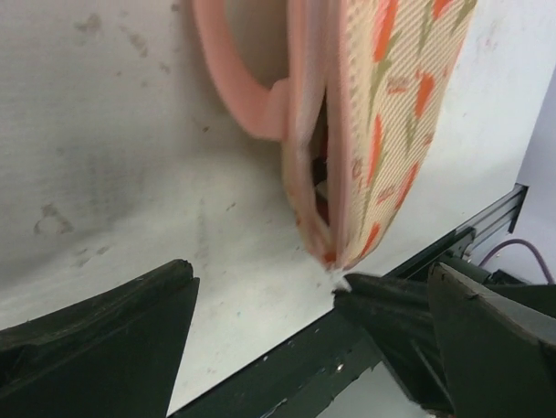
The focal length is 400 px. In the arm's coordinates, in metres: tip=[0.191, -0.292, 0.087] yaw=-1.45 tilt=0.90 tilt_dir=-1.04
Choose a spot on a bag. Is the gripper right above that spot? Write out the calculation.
Bag: at (348, 113)
Spot straight below the gripper: (193, 202)
Gap right in the picture ≈ 0.020 m
Gap up in the picture ≈ 0.054 m
Picture right, in the arm's axes = (cos(yaw), sin(yaw)) = (cos(-1.45), sin(-1.45)) = (0.121, -0.993)
Picture up, in the arm's axes = (-sin(yaw), cos(yaw)) = (0.993, 0.121)
Move = gap right × picture right + gap up × picture up = 0.020 × (0.121, -0.993) + 0.054 × (0.993, 0.121) = (0.056, -0.013) m
Target = tip + move = (0.191, -0.292) + (0.056, -0.013) = (0.247, -0.305) m
Length of the move = √(0.056² + (-0.013)²) = 0.057 m
Lined up (within 0.02 m)? 0.057 ≥ 0.02, so no
